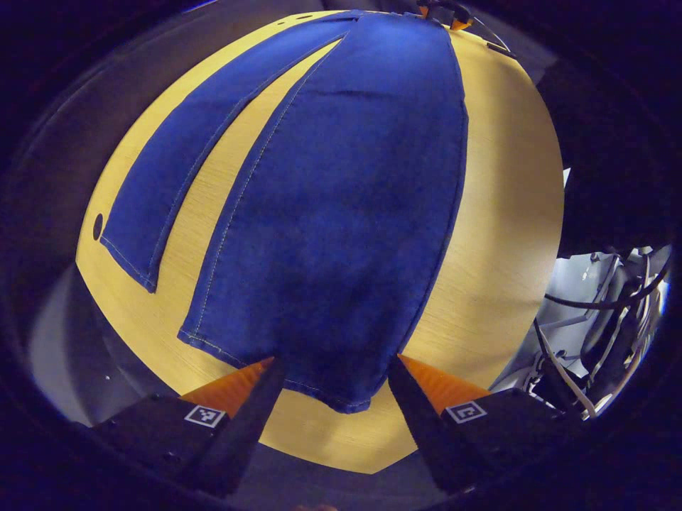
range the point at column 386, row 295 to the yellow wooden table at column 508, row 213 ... 137 mm
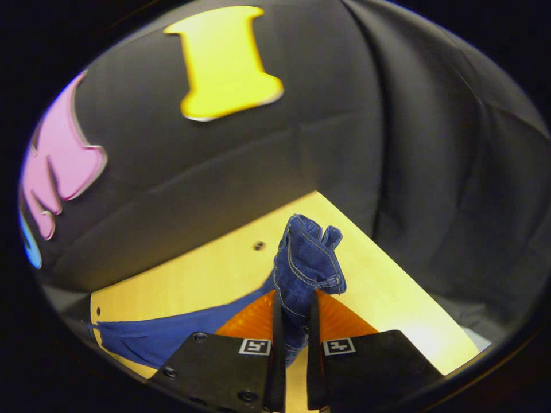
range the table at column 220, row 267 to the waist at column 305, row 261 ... 300 mm
